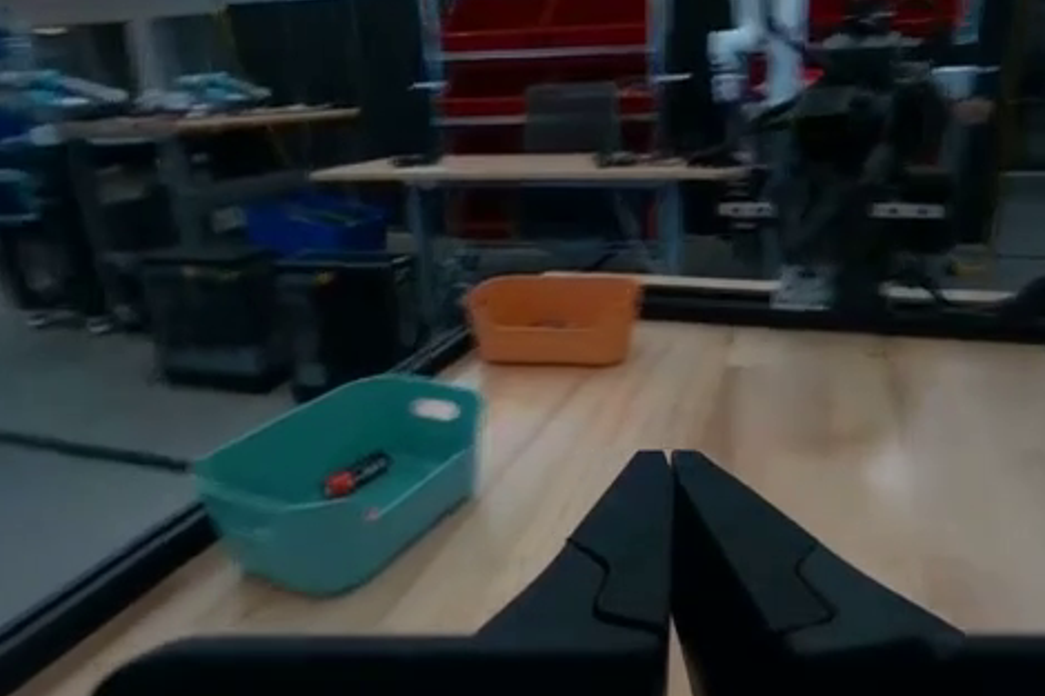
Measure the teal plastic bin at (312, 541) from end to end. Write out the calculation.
Real span ≈ 15.6 cm
Edges: (228, 546), (477, 422)
Span in pixels = sqrt((477 - 228)^2 + (546 - 422)^2) = 278 px
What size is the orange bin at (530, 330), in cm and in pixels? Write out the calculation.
Real span ≈ 14.6 cm
Edges: (472, 317), (634, 321)
Span in pixels = sqrt((634 - 472)^2 + (321 - 317)^2) = 162 px
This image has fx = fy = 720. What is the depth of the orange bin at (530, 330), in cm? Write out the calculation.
Distance from the camera = focal length * real span / span in pixels = 720 * 14.6 / 162 = 64.9 cm
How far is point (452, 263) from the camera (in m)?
3.79
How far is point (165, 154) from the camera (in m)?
3.17
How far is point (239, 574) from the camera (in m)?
0.38
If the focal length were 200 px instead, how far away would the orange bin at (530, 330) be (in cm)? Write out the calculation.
Distance from the camera = focal length * real span / span in pixels = 200 * 14.6 / 162 = 18.0 cm
